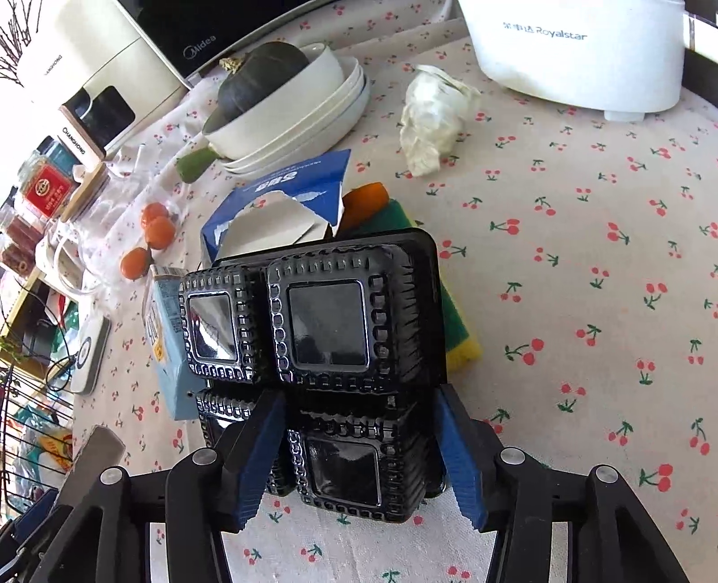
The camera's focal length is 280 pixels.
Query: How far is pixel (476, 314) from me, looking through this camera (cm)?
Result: ~15 centimeters
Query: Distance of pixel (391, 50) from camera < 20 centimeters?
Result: no
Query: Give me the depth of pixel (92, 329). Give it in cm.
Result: ~33 centimeters
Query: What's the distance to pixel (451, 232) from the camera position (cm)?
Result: ~19 centimeters
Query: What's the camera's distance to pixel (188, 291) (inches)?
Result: ~5 inches
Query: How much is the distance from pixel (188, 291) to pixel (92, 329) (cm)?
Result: ~37 centimeters
